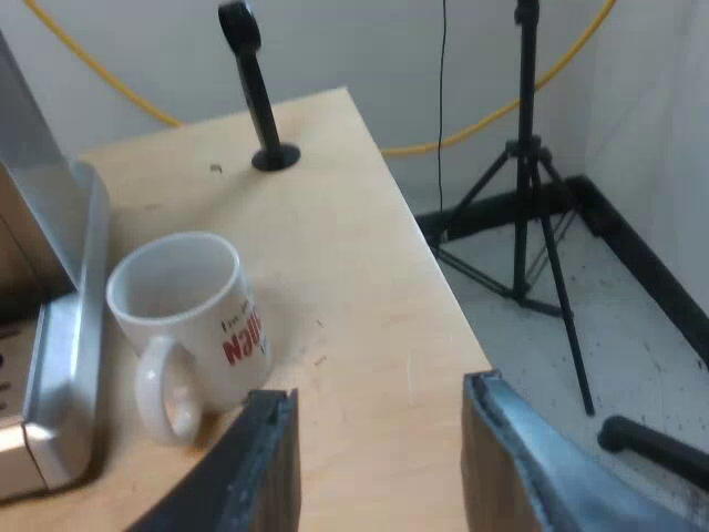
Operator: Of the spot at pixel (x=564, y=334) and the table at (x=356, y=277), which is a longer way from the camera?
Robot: the spot at pixel (x=564, y=334)
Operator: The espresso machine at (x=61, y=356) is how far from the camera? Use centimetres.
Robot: 43.4 centimetres
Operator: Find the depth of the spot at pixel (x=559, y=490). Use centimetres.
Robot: 8.4 centimetres
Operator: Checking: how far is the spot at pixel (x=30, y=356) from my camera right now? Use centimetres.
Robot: 43.3 centimetres
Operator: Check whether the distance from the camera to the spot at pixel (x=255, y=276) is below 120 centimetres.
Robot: yes
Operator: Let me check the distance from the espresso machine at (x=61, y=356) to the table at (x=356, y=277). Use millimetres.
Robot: 215 millimetres
